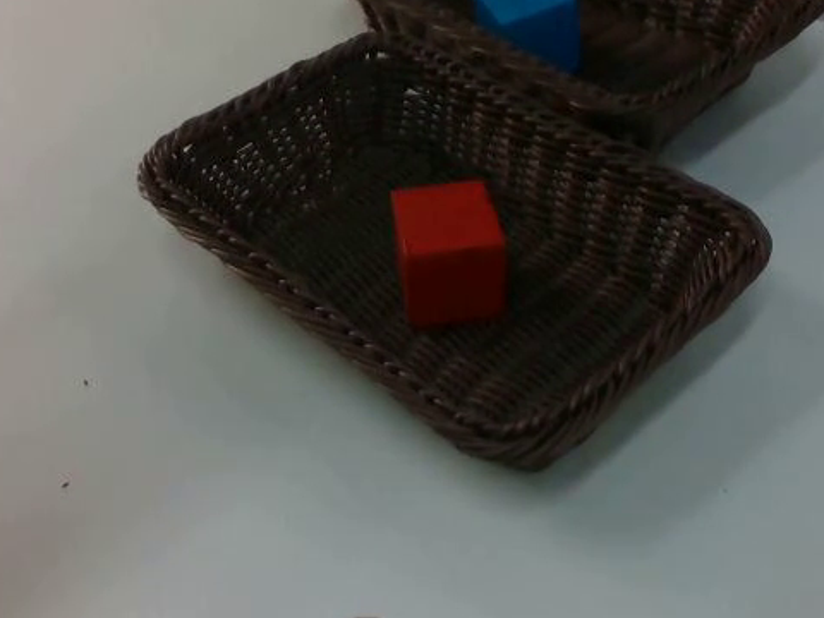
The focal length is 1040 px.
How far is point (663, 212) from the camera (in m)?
0.52
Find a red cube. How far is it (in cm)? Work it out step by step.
Pixel: (452, 256)
Opposite edges: (443, 186), (460, 322)
Span in pixels = √((460 − 443)² + (322 − 186)²) = 137 px
Actual span ≈ 6.8 cm
Distance from the camera = focal length × actual span ÷ span in pixels = 1040 × 6.8 ÷ 137 = 51.6 cm
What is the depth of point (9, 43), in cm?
75.7
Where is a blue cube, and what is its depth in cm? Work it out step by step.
Pixel: (529, 6)
Opposite edges: (478, 18), (577, 18)
Span in pixels = 577 − 478 = 99 px
Actual span ≈ 6.0 cm
Distance from the camera = focal length × actual span ÷ span in pixels = 1040 × 6.0 ÷ 99 = 63.0 cm
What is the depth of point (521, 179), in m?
0.58
